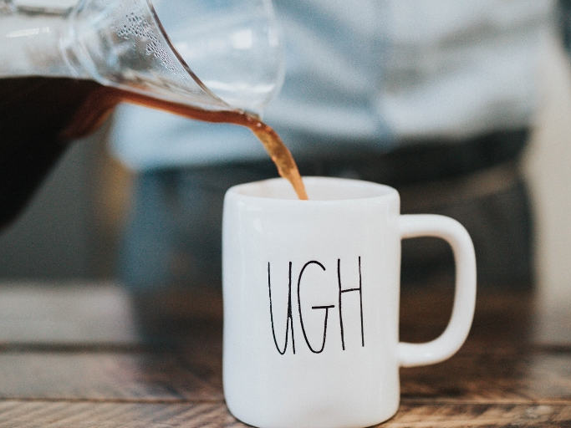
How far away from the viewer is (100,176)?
2074mm

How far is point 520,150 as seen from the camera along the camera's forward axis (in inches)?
39.9

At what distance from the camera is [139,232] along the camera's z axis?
3.34ft

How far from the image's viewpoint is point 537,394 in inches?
22.2

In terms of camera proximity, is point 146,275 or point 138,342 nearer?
point 138,342

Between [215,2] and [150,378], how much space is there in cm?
32

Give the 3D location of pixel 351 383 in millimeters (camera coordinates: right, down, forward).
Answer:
(47, 119, 487)

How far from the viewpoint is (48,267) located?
204 centimetres

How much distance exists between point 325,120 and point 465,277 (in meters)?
0.43

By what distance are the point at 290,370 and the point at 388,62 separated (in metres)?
0.53

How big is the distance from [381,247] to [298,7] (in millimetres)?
493

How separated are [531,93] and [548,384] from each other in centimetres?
52

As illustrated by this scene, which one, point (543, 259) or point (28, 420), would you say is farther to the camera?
point (543, 259)

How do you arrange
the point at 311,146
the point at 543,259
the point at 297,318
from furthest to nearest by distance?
the point at 543,259 → the point at 311,146 → the point at 297,318

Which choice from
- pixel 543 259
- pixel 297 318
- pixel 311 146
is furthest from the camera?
pixel 543 259

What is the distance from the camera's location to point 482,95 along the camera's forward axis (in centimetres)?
93

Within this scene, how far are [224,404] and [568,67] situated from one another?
5.21 ft

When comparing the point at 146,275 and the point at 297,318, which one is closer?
the point at 297,318

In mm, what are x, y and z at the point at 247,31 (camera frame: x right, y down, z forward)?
(-30, -140, 531)

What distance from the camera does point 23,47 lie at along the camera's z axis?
472 millimetres

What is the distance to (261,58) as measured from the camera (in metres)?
0.53

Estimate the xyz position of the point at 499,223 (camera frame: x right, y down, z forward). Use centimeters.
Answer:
(31, 1, 101)

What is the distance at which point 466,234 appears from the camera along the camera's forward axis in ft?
1.69
